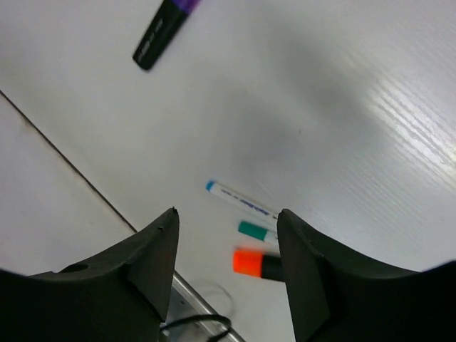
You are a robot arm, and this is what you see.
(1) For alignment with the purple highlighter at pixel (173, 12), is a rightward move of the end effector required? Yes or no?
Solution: No
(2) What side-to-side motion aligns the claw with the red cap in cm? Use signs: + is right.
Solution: 1.9
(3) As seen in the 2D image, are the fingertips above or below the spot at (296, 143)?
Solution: Below
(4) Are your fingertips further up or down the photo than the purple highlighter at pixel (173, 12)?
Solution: Down
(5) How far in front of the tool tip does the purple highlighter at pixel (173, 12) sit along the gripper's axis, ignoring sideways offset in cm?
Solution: 19.7
